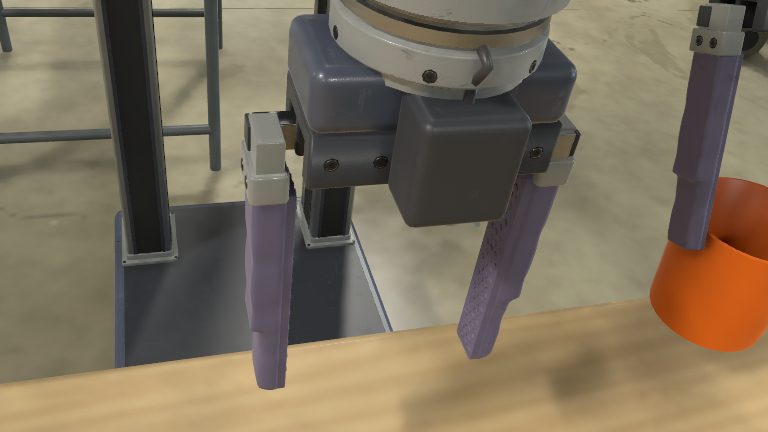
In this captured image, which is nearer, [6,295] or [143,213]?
[143,213]

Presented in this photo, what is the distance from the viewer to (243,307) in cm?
128.6

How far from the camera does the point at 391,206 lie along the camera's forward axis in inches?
78.28

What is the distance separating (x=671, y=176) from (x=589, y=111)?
41.0cm

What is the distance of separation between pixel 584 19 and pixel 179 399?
3.17 meters

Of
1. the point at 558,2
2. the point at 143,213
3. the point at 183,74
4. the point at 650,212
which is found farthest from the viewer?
the point at 183,74

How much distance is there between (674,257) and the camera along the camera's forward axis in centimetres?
39.2

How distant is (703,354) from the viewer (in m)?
0.46

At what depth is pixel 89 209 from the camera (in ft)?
5.97

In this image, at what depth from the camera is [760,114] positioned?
2711 millimetres

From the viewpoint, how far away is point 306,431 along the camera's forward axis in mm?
377

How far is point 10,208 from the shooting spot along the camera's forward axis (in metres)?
1.79

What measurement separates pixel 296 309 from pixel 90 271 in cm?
63.7

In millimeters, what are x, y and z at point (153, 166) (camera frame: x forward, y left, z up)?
(1216, 395, 85)

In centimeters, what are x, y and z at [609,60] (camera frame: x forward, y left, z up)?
(291.4, -92.6, 63.9)

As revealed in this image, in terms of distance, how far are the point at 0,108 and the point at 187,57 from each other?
2.083ft

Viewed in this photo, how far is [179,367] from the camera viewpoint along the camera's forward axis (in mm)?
398

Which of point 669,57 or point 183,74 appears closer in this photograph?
point 183,74

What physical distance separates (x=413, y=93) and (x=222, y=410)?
0.25 m

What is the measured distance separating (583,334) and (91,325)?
4.369ft

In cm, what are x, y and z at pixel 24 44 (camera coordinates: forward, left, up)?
(241.7, 122.5, 58.5)

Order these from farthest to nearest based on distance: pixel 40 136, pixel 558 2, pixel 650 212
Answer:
pixel 650 212 > pixel 40 136 > pixel 558 2

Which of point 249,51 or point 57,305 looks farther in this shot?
point 249,51
